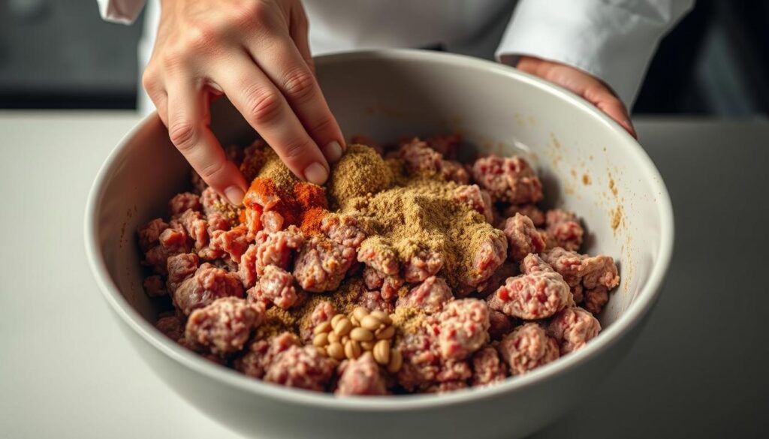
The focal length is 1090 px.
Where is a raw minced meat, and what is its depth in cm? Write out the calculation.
Pixel: (380, 269)
Opposite edges: (146, 265), (618, 277)
Size in the image = sqrt((618 - 146)**2 + (277 - 265)**2) = 472 px
Physical size ~ 29.2 cm
Distance = focal length * physical size / size in the image = 1090 * 29.2 / 472 = 67.4 cm
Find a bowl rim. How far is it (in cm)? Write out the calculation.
Pixel: (416, 399)
Opposite edges: (107, 298), (670, 238)
Size in the image = sqrt((670 - 107)**2 + (298 - 238)**2) = 566 px
Physical size ~ 31.2 cm
Distance = focal length * physical size / size in the image = 1090 * 31.2 / 566 = 60.1 cm
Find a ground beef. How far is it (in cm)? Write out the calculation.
Pixel: (532, 291)
Opposite edges: (488, 304), (565, 283)
Size in the image = sqrt((565 - 488)**2 + (304 - 283)**2) = 80 px
Physical size ~ 4.8 cm
Distance = focal length * physical size / size in the image = 1090 * 4.8 / 80 = 65.4 cm
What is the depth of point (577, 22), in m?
0.820
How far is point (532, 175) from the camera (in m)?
0.789
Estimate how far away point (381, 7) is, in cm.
87.7
